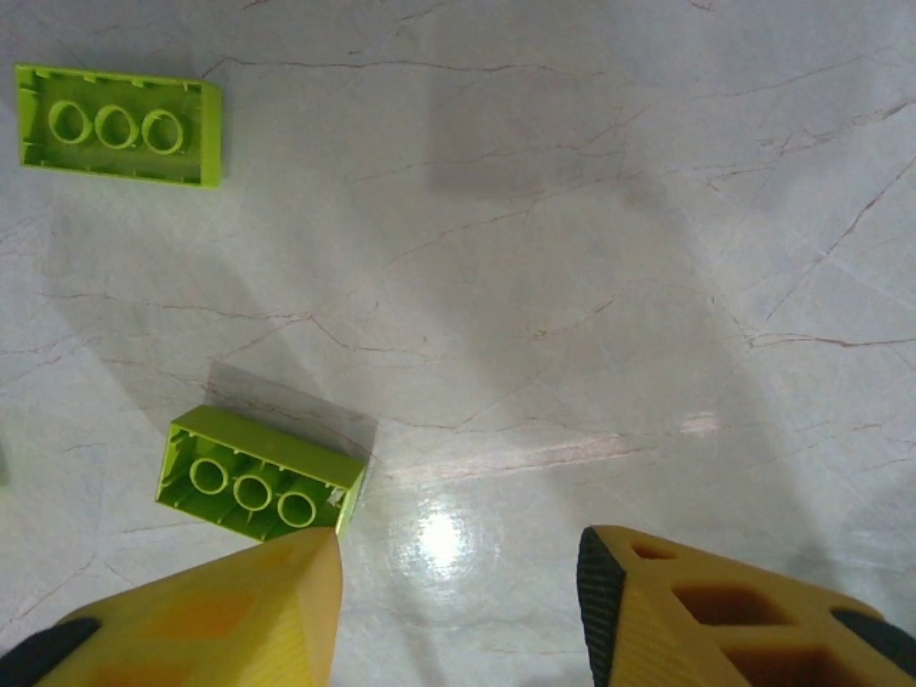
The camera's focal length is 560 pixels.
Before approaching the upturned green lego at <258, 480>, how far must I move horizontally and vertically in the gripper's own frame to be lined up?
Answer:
Left 2.6 in, down 1.9 in.
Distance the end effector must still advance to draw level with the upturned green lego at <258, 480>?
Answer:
3.1 in.
